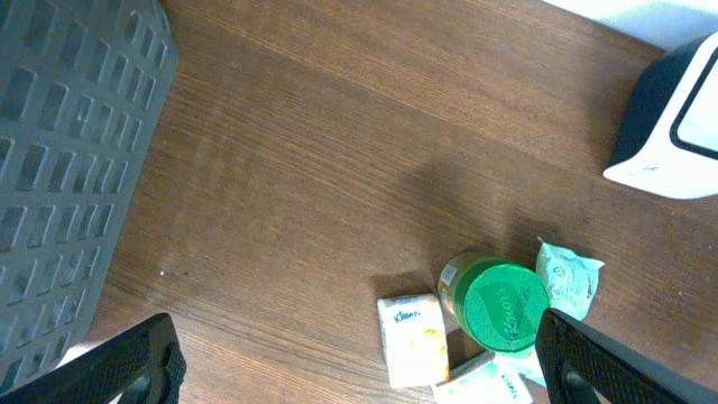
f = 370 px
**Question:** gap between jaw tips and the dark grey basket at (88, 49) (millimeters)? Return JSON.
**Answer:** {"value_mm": 239}

